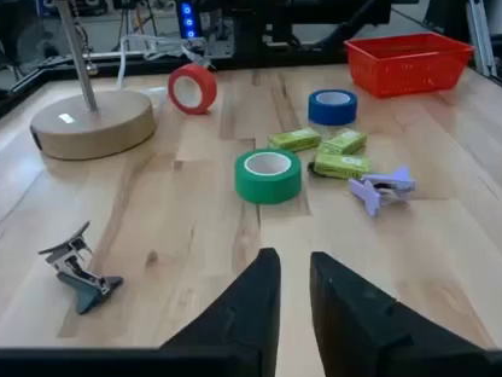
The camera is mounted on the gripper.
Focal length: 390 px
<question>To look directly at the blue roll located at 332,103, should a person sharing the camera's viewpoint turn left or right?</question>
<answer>Right</answer>
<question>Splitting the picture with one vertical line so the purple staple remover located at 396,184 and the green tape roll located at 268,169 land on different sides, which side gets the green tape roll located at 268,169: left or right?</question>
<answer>Left</answer>
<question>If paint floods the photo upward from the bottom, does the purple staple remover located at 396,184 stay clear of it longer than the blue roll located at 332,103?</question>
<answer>No</answer>
